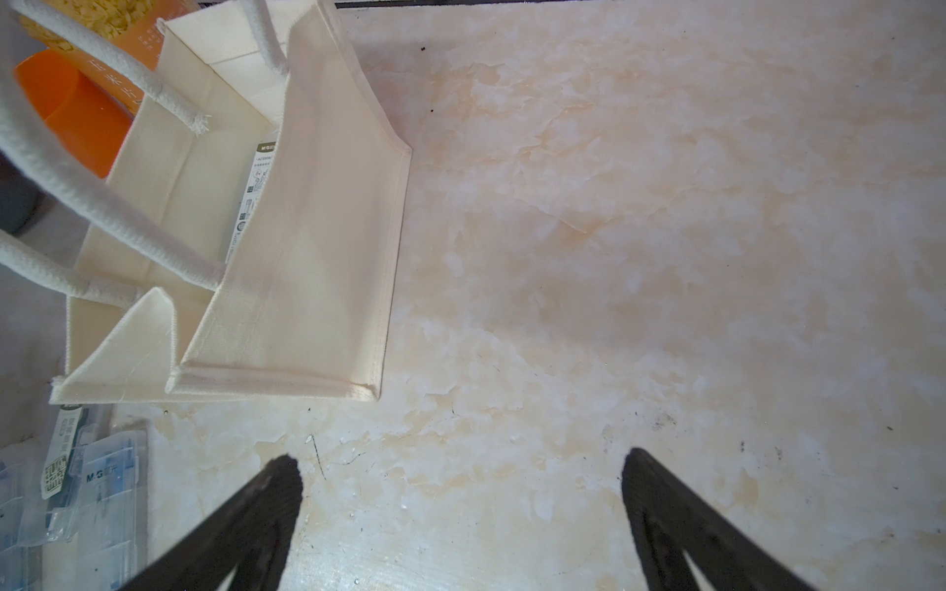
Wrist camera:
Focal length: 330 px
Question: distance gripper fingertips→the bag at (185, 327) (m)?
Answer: I'd put it at 0.158 m.

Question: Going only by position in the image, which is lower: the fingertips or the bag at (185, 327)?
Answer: The fingertips are lower in the image.

